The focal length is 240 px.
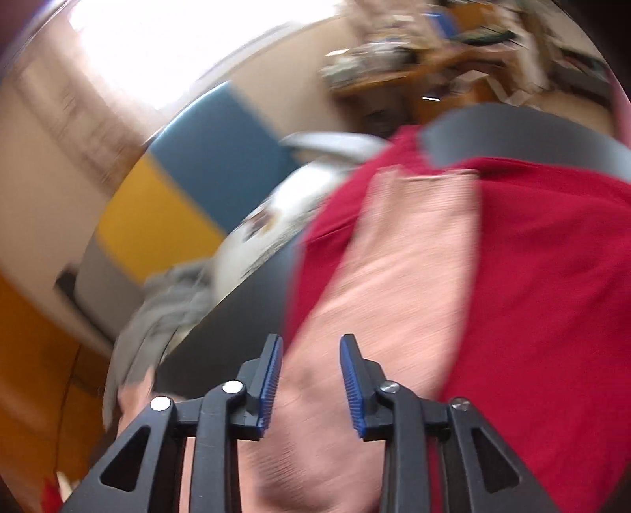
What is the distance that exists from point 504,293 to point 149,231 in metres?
0.943

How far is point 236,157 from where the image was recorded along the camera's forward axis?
704 mm

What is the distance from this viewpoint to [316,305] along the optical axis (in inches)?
8.74

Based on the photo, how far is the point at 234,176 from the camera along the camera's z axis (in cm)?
72.7

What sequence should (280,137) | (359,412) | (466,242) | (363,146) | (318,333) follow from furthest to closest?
(280,137) → (363,146) → (318,333) → (466,242) → (359,412)

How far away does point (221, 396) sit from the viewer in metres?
0.069

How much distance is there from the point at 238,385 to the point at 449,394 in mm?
117

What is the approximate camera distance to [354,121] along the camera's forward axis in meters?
1.013

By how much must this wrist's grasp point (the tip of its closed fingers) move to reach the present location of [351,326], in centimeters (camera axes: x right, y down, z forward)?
(3.0, 0.2, 5.0)

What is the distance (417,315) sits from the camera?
153 millimetres

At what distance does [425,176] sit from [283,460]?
0.882 ft

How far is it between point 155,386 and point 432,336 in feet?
1.563

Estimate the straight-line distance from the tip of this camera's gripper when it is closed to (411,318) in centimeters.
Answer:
7.3

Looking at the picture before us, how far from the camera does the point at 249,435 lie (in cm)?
6.4

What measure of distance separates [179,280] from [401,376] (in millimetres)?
753

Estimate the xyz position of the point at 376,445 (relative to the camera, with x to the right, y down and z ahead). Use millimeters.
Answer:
(38, 98, 111)

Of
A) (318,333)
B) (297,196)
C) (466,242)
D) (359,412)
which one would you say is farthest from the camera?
(297,196)

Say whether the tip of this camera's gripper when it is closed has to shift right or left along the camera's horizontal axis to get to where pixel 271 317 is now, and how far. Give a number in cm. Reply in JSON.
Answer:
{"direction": "left", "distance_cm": 4.5}

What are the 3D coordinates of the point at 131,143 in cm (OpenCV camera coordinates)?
(-67.3, -49.1, 62.1)

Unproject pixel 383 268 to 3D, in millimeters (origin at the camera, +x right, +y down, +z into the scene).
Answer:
(60, -6, 192)

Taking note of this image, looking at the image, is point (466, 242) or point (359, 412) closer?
point (359, 412)

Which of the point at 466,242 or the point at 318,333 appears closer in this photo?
the point at 466,242

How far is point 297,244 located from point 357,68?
91.4 centimetres

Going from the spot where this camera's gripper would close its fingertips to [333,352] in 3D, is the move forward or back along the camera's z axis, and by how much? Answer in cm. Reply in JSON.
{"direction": "forward", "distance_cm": 4.2}

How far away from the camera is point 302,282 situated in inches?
9.73

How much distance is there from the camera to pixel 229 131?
664 millimetres

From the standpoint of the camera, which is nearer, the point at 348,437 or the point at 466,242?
the point at 348,437
